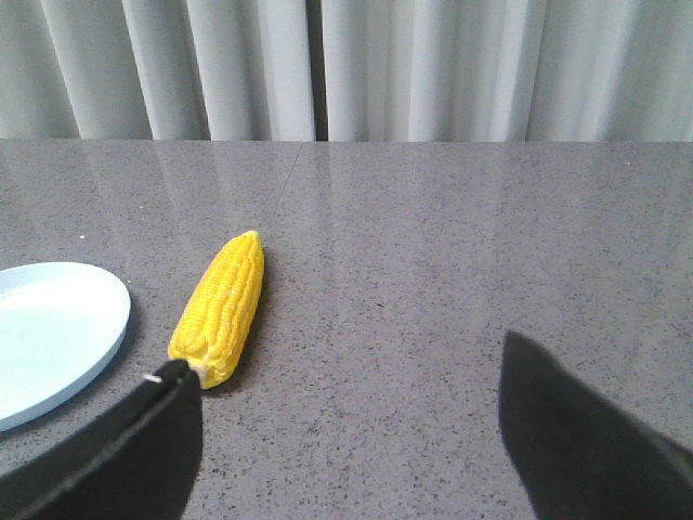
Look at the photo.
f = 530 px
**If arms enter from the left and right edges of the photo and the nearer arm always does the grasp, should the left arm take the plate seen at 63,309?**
yes

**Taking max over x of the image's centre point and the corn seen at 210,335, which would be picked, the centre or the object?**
the centre

